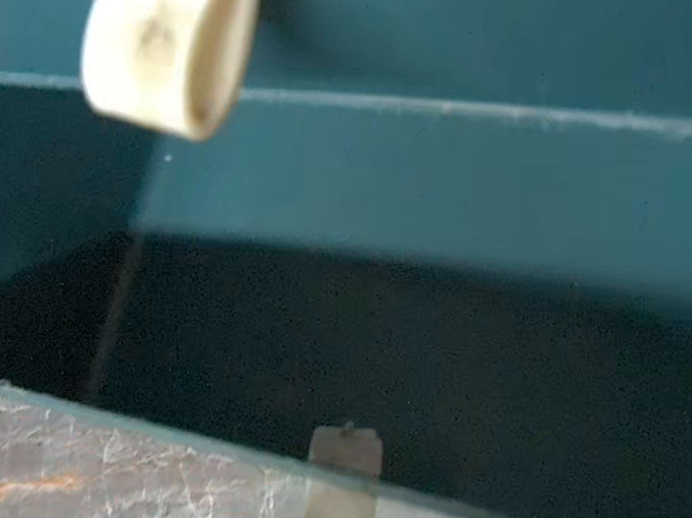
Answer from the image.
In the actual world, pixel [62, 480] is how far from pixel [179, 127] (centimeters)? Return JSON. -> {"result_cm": 25.3}
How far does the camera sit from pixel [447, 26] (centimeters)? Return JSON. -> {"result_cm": 7.5}
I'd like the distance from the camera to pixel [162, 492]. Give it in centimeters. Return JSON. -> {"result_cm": 26.7}
